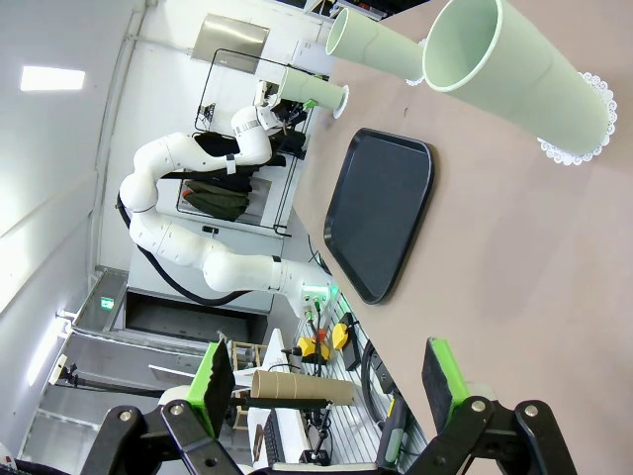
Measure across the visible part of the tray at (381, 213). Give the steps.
True span ≈ 26.5 cm
Edge pixels: (352, 284), (400, 137)
Span in the image = √((400 − 352)² + (284 − 137)²) = 155 px
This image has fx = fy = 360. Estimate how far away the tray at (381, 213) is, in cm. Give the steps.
Distance = focal length × true span ÷ span in the image = 360 × 26.5 ÷ 155 = 61.5 cm
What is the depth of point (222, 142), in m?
3.845
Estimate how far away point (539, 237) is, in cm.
29.3
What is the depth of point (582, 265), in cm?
24.4
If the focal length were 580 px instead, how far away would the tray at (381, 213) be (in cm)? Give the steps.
Distance = focal length × true span ÷ span in the image = 580 × 26.5 ÷ 155 = 99.2 cm
